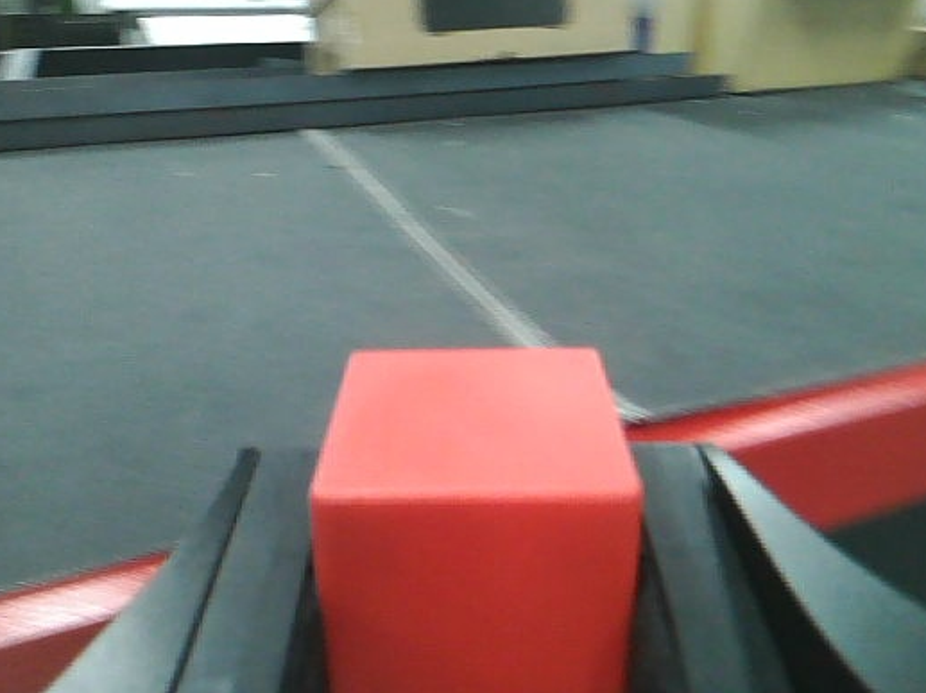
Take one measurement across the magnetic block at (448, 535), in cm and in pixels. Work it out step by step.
True size ≈ 3.3 cm
Opposite edges: (312, 535), (640, 535)
Size in the image = 640 − 312 = 328 px
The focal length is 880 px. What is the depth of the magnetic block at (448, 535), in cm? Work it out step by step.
Distance from the camera = focal length × true size ÷ size in the image = 880 × 3.3 ÷ 328 = 8.9 cm
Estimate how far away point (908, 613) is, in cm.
7.9
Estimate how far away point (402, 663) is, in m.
0.093
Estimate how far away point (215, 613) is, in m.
0.082
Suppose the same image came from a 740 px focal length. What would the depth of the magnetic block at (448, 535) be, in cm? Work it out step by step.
Distance from the camera = focal length × true size ÷ size in the image = 740 × 3.3 ÷ 328 = 7.4 cm
